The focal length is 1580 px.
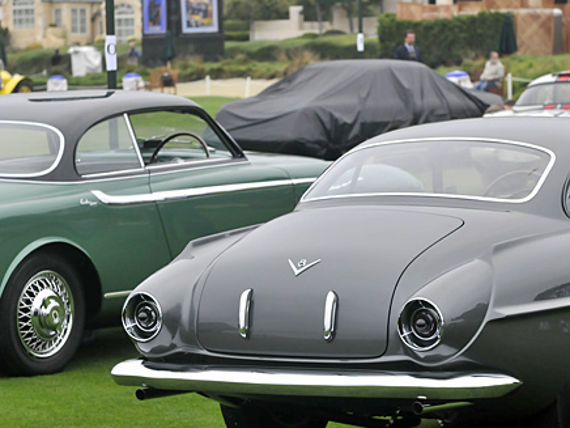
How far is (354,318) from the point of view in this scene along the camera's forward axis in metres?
5.89

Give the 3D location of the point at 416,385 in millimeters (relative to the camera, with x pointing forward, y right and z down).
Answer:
(5665, 472, 616)

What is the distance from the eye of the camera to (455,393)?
567cm

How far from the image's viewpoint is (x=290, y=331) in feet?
19.7

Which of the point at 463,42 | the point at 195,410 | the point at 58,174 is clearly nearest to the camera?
the point at 195,410

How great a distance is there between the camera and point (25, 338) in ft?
30.9

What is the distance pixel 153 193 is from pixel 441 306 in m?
4.68

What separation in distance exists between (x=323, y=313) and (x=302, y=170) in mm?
5284

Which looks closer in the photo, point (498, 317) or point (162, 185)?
point (498, 317)

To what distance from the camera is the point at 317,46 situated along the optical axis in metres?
76.5

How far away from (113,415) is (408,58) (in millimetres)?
24336

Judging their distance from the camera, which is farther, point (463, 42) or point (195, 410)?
point (463, 42)

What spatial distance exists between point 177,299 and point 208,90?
47774 mm

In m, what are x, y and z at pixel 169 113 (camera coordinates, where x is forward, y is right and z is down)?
(10.85, -0.79, -0.69)

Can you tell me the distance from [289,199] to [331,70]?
1105cm

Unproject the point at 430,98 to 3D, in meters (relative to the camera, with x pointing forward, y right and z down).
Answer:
(21.68, 2.00, -1.58)

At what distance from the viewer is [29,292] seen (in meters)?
9.42

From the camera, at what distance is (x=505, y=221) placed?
6.33 meters

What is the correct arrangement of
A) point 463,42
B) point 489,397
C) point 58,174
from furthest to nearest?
point 463,42
point 58,174
point 489,397

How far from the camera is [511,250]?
6.07m

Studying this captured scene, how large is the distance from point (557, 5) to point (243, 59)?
15.0 metres

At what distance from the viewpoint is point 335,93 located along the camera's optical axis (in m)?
21.2

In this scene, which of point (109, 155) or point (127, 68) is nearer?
point (109, 155)
